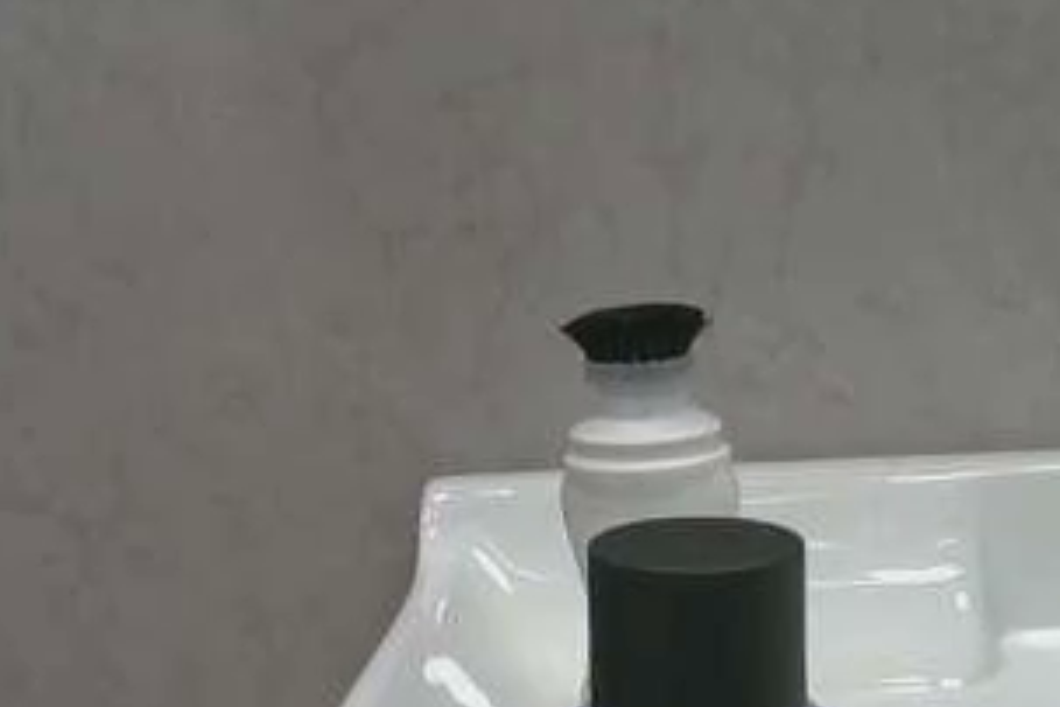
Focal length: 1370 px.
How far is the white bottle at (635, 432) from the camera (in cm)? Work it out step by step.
True size ≈ 3.6 cm
Edges: (565, 446), (716, 418)
Apparent size = √((716 - 565)² + (446 - 418)²) = 154 px
Depth = focal length · true size / apparent size = 1370 · 3.6 / 154 = 32.0 cm
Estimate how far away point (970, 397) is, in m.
0.55
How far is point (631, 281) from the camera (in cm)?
53.4
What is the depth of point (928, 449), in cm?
55.1
